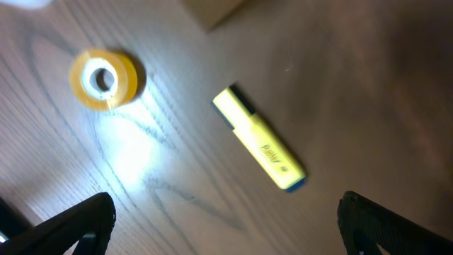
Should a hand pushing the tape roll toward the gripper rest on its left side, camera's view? yes
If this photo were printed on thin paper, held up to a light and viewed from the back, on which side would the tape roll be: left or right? right
